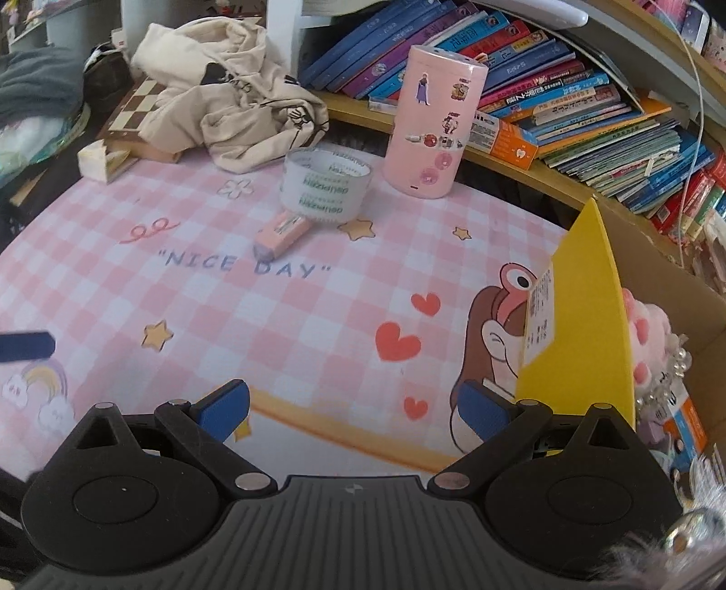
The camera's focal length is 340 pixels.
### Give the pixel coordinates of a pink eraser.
x=280, y=235

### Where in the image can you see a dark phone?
not visible

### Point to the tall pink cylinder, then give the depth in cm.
x=434, y=123, 29.6 cm

